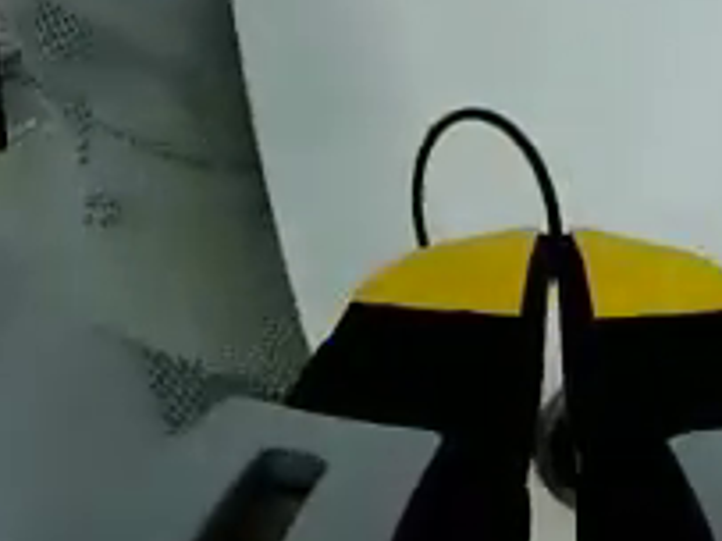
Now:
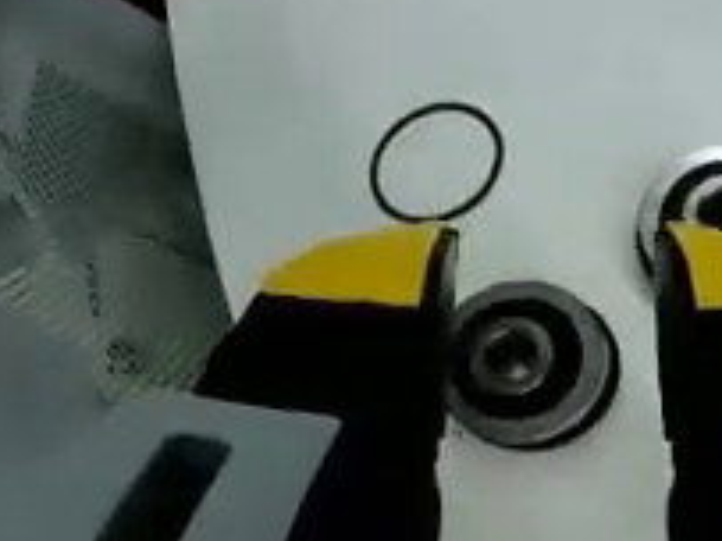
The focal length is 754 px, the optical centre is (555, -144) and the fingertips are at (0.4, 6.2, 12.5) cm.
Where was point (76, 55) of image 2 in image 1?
out of view
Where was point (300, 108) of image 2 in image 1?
[358, 82]
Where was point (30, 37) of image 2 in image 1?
out of view
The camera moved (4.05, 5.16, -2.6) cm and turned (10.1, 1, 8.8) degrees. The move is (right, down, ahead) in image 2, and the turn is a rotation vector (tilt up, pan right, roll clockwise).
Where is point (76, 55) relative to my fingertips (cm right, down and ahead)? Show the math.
In image 1: out of view, so can't triangulate
Depth ≈ 26.1 cm
Right of the camera ≈ -20.0 cm
Down from the camera ≈ 8.3 cm
From the fingertips = (right, down, depth) − fingertips = (-20.0, 8.3, 26.1) − (0.4, 6.2, 12.5) = (-20.4, 2.1, 13.6) cm
Would the fingertips close on that exact spot? no
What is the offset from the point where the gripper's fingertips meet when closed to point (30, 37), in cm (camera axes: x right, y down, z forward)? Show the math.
In image 1: out of view, so can't triangulate
Depth ≈ 24.2 cm
Right of the camera ≈ -21.0 cm
Down from the camera ≈ 7.2 cm
From the fingertips = (right, down, depth) − fingertips = (-21.0, 7.2, 24.2) − (0.4, 6.2, 12.5) = (-21.4, 1.0, 11.7) cm
Would the fingertips close on that exact spot? no
